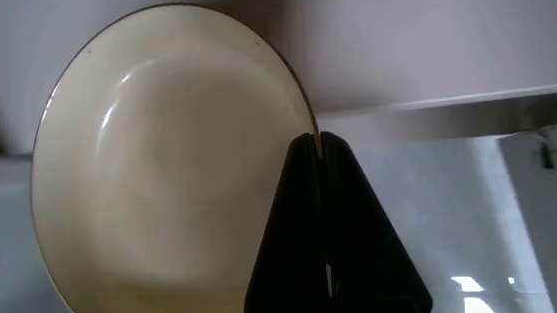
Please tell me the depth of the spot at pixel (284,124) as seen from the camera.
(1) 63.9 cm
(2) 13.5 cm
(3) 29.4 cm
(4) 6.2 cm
2
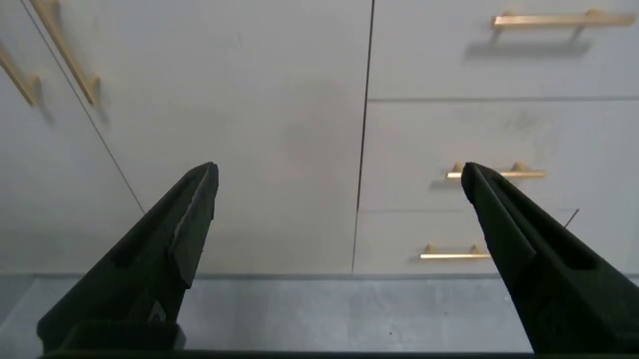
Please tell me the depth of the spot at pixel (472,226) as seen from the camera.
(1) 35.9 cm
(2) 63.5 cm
2
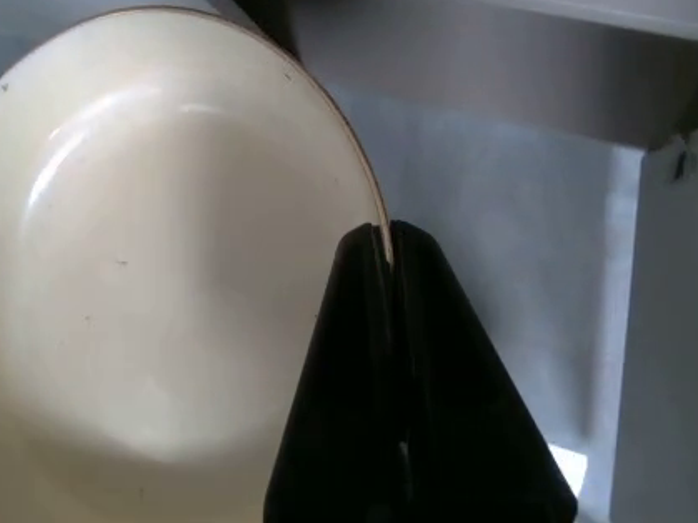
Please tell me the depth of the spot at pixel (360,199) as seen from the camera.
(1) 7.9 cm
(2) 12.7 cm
2
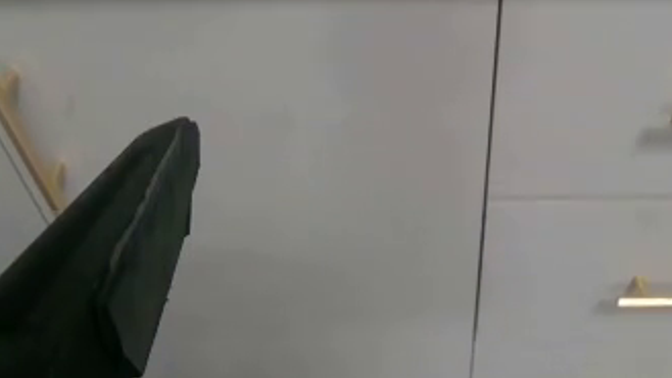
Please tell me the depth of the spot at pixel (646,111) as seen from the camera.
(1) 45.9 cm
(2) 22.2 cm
1
